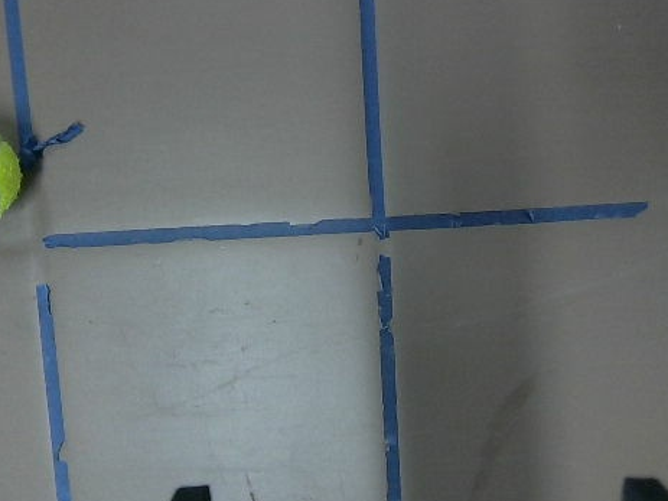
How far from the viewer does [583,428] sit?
472mm

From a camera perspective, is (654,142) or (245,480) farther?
(245,480)

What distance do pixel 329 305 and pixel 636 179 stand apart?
0.23 m

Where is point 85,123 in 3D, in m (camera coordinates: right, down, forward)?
(-0.170, -0.087, 0.467)

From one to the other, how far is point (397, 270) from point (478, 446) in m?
0.14

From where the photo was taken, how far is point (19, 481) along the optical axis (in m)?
0.50

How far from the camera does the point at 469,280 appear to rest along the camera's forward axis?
465 millimetres

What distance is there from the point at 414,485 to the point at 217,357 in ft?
0.56

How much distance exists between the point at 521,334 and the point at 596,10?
8.88 inches

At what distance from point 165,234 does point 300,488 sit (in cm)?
20.8

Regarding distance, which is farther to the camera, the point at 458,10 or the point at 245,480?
the point at 245,480

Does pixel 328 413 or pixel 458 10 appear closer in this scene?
pixel 458 10

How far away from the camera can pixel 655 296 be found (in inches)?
18.08

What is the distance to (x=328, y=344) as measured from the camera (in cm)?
47.5

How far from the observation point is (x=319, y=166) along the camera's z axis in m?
0.46

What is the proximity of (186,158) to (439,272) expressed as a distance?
192 millimetres

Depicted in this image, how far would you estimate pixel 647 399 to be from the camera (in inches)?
18.39

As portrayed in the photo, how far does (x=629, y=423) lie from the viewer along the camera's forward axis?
1.541 feet

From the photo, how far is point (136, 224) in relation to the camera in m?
0.47

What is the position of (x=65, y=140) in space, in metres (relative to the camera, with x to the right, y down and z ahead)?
(-0.184, -0.075, 0.468)

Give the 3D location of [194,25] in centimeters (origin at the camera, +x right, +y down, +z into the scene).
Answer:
(-9.4, -15.2, 45.6)
